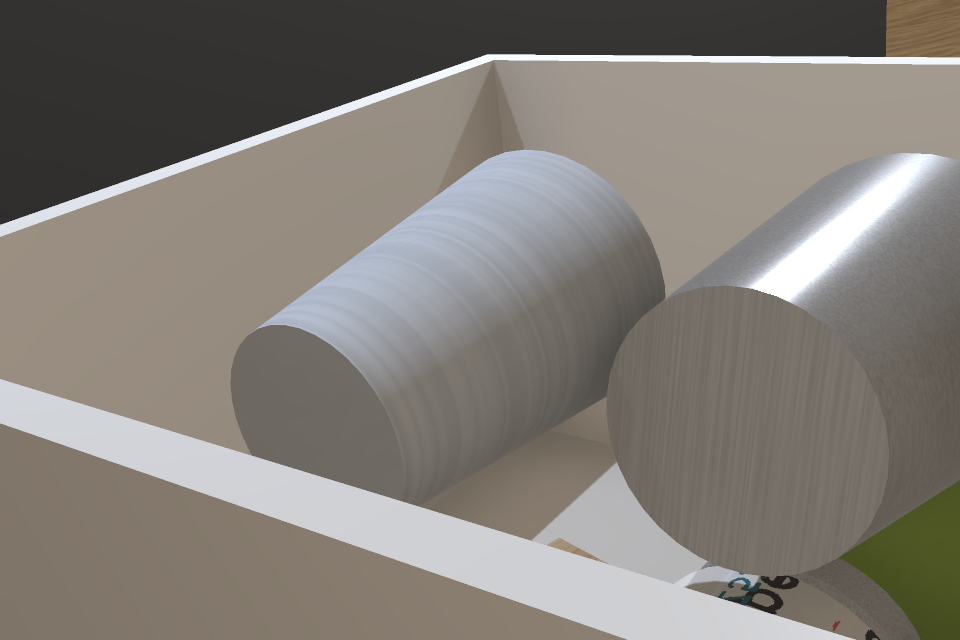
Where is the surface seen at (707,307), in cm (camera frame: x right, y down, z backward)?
(4.5, -0.2, -22.5)

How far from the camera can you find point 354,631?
152 mm

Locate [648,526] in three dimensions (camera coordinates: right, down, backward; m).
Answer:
(0.065, 0.079, -0.438)

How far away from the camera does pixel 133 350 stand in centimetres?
33.9

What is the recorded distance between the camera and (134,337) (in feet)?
1.11

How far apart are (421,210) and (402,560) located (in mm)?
126

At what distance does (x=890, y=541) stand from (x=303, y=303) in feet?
0.60

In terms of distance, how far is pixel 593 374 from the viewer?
25.0cm

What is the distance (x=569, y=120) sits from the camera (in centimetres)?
45.0

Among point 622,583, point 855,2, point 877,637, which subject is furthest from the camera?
point 855,2

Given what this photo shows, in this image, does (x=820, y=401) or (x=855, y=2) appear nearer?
(x=820, y=401)

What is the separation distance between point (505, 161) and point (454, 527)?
0.447 feet

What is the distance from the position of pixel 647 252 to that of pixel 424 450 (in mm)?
76

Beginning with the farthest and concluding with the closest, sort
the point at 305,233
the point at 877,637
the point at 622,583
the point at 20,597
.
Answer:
the point at 305,233, the point at 877,637, the point at 20,597, the point at 622,583

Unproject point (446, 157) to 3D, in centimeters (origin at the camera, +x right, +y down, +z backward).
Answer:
(-1.3, -6.3, -44.5)

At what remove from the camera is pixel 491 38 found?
812mm

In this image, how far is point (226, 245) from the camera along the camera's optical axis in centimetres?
36.2

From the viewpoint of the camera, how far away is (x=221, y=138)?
807mm

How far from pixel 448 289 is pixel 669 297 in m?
0.04

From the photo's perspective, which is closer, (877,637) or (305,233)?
(877,637)

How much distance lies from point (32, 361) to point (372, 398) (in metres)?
0.15

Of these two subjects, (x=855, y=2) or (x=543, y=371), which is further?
(x=855, y=2)

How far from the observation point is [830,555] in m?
0.22
